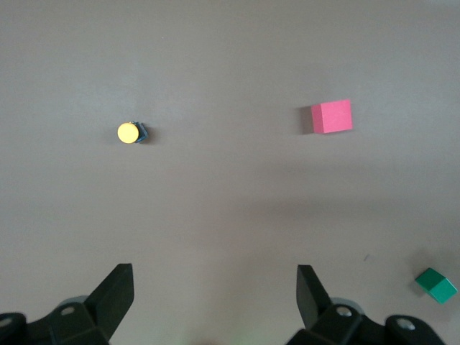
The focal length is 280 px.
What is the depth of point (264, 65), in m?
0.590
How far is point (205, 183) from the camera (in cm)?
62.7
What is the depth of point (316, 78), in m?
0.599
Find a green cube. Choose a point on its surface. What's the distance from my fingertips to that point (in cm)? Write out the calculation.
Where the fingertips would meet: pixel (214, 280), depth: about 16.4 cm
Green cube: pixel (436, 285), depth: about 64.1 cm
Forward = object depth - fingertip depth = 64.1 - 16.4 = 47.7 cm
Right of the fingertips: about 48.5 cm
Down from the fingertips: about 19.4 cm
Distance = sqrt(forward^2 + right^2 + down^2) = sqrt(47.7^2 + 48.5^2 + 19.4^2) = 70.7 cm
